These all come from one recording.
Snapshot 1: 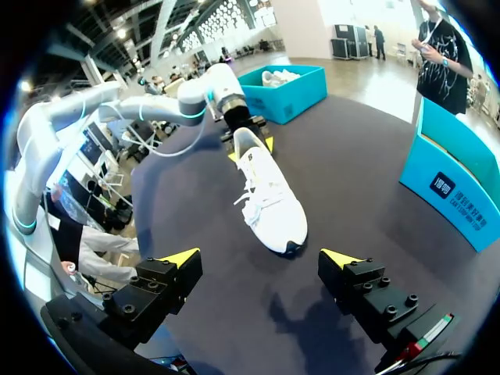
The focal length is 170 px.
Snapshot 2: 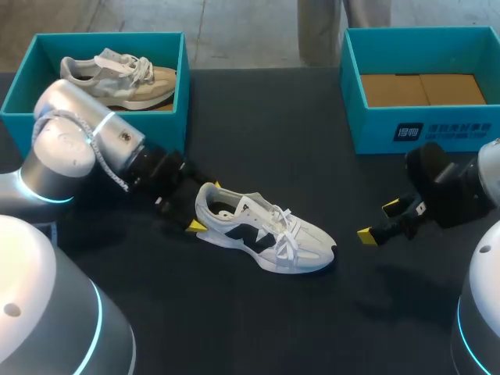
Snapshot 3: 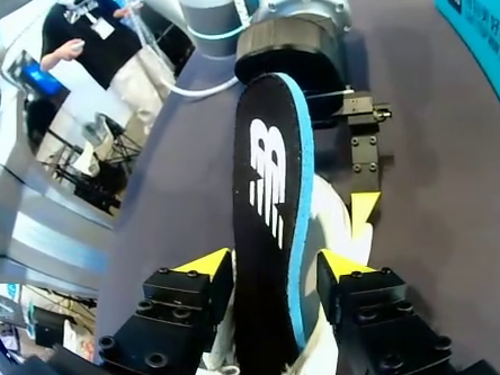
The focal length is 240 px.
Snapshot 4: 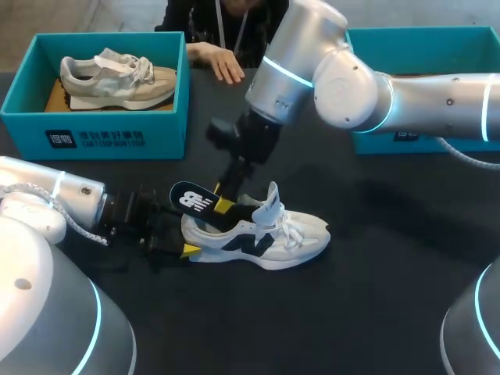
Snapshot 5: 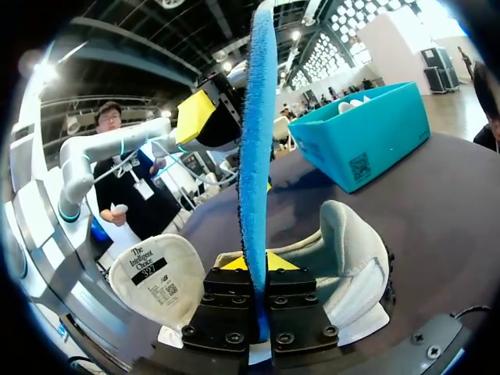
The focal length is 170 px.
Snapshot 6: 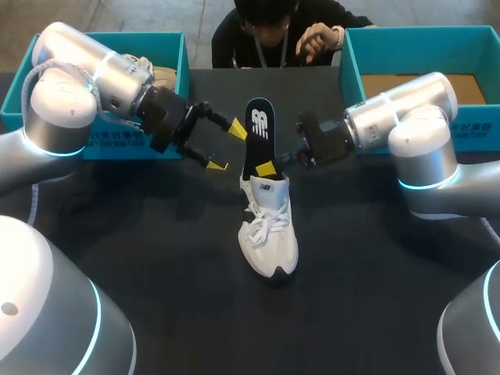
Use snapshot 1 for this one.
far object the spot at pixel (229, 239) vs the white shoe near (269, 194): the spot at pixel (229, 239)
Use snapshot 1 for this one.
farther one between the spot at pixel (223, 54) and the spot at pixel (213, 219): the spot at pixel (223, 54)
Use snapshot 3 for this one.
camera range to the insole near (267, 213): 11.6 cm
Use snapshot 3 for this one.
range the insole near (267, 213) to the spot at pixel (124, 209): 40.7 cm
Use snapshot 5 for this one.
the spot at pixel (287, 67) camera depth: 598.7 cm
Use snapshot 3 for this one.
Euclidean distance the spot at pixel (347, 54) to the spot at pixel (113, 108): 308.7 cm
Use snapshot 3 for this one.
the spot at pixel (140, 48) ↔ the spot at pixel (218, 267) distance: 140.9 cm
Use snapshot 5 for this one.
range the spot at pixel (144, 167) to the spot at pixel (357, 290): 118.9 cm
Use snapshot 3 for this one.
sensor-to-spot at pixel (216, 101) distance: 41.3 cm
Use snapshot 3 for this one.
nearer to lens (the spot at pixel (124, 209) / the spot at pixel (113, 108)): the spot at pixel (124, 209)
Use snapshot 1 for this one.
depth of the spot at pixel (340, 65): 314.2 cm
